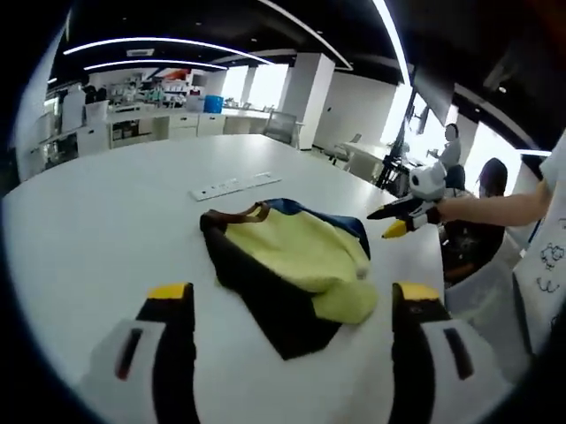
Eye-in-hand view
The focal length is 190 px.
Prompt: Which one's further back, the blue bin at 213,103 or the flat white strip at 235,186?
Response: blue bin

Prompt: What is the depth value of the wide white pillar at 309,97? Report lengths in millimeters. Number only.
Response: 3952

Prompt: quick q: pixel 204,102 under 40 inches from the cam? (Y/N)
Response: N

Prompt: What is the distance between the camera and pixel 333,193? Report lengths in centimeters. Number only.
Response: 61.8

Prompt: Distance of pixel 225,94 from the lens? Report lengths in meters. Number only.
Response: 5.598

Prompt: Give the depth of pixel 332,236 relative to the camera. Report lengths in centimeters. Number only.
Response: 33.3

